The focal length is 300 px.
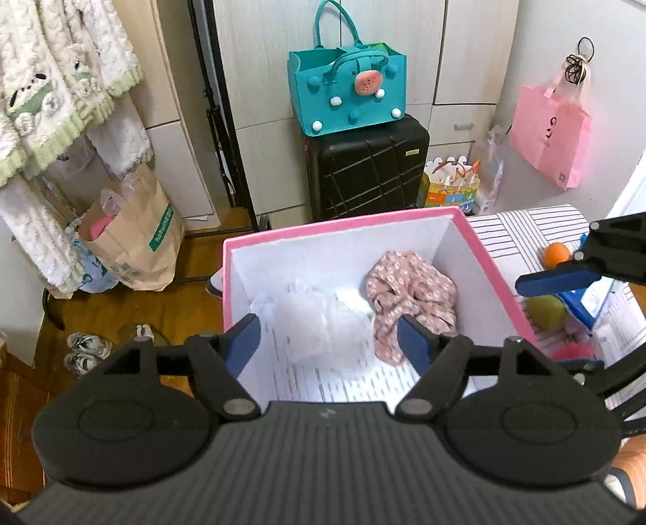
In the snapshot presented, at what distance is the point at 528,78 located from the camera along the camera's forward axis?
2.612 ft

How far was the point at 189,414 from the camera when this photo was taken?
0.166 feet

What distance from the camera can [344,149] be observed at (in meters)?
0.753

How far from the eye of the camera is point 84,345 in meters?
0.835

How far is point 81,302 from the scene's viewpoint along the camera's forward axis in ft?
3.328

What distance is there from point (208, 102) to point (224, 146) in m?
0.197

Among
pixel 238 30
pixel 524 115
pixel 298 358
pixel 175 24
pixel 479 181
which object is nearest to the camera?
pixel 298 358

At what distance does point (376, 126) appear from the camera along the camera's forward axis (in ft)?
2.584

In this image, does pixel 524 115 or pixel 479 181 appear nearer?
pixel 524 115

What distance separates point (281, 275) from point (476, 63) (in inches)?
42.36

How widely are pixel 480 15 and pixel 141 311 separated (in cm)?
165.4

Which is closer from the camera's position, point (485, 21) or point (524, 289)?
point (524, 289)

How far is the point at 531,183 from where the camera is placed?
94.4cm

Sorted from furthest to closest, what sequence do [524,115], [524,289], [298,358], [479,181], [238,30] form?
[479,181]
[524,115]
[238,30]
[298,358]
[524,289]

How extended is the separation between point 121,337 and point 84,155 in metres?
0.686

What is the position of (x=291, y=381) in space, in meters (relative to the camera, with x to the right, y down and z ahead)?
(-0.032, 0.121, 0.259)

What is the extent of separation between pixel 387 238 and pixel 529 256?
0.247 m

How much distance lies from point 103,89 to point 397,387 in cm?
89.0

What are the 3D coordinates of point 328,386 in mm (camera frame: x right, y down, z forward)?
(2, 126, 256)

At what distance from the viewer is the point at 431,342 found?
4.20 inches

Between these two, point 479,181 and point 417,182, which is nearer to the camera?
point 417,182

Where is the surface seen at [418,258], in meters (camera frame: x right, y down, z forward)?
(0.087, 0.008, 0.278)

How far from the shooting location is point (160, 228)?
858mm
